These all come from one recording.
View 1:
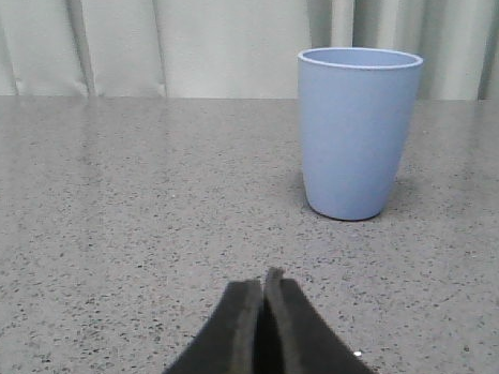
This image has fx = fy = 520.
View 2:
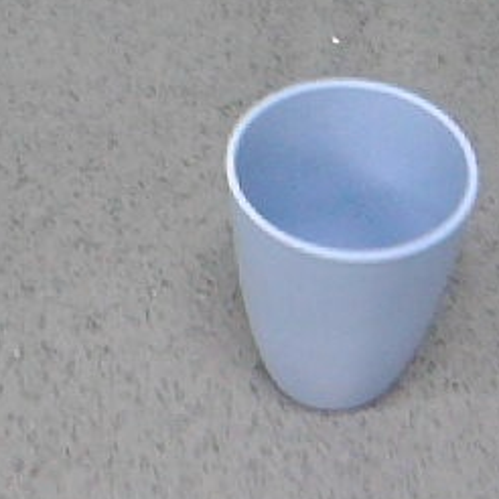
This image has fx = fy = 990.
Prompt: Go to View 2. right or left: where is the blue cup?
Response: right

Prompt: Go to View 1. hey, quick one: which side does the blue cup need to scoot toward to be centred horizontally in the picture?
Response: left

